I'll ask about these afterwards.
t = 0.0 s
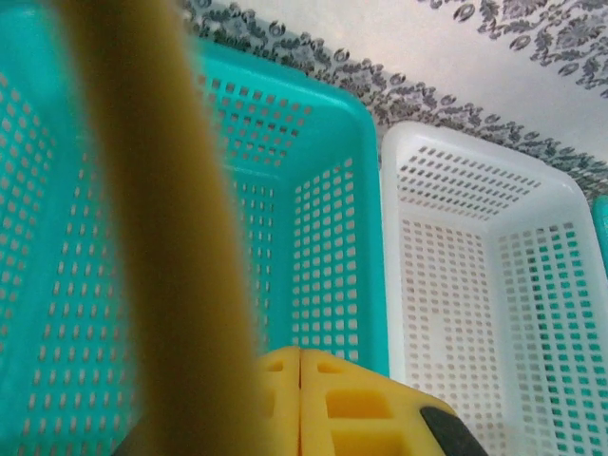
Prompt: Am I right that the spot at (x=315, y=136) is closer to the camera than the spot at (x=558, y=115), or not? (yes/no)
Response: Yes

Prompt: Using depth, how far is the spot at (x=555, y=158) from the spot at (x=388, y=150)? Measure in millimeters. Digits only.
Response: 277

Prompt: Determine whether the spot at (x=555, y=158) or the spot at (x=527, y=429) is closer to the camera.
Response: spot at (x=527, y=429)

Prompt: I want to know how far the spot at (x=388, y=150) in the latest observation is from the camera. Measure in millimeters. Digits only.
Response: 301

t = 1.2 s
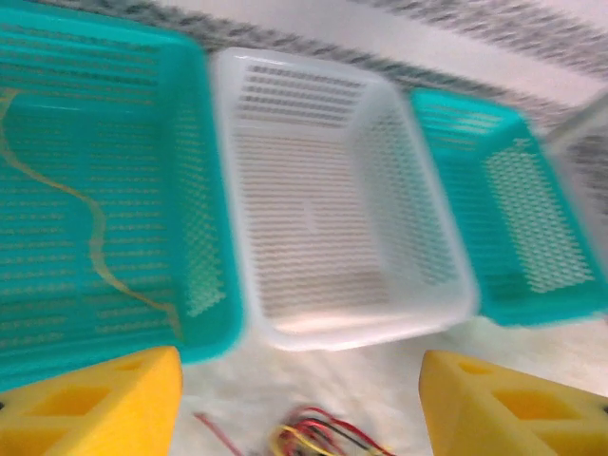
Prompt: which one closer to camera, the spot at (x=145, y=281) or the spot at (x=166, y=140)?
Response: spot at (x=145, y=281)

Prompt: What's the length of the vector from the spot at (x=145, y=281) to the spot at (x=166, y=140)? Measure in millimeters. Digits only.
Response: 176

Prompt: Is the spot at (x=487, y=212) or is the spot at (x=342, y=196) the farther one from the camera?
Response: spot at (x=487, y=212)

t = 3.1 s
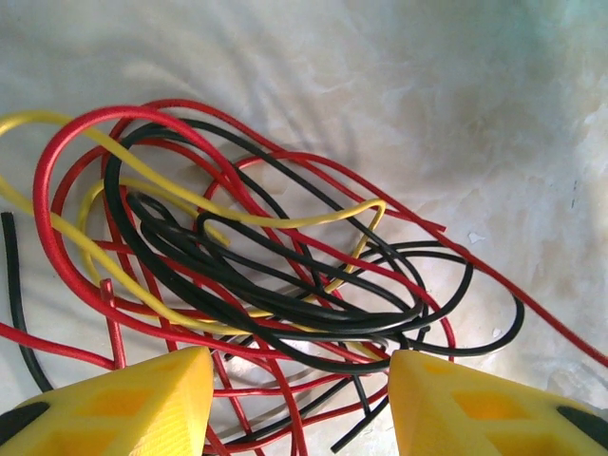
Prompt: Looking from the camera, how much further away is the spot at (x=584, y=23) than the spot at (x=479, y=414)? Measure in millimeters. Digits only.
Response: 196

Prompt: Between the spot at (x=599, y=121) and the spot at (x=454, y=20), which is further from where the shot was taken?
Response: spot at (x=599, y=121)

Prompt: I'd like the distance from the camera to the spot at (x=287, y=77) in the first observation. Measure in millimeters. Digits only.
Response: 279

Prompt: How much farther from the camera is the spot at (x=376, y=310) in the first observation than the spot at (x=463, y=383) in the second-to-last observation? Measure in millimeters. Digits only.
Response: 180

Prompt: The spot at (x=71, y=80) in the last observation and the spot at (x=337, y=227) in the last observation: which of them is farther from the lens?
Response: spot at (x=337, y=227) in the last observation

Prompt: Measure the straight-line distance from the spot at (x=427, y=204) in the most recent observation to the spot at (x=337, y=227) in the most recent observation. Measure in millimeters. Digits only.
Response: 62

